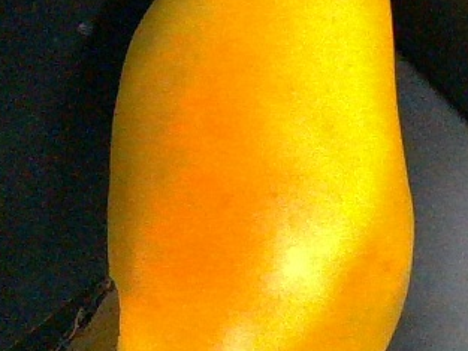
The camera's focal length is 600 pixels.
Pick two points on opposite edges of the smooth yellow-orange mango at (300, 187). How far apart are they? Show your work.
Real span ~ 6.0 cm
Edge pixels: (108, 209), (407, 176)
Apparent span = sqrt((407 - 108)**2 + (209 - 176)**2) = 301 px
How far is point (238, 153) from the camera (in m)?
0.105
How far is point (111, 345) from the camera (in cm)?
9.6
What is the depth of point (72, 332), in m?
0.083
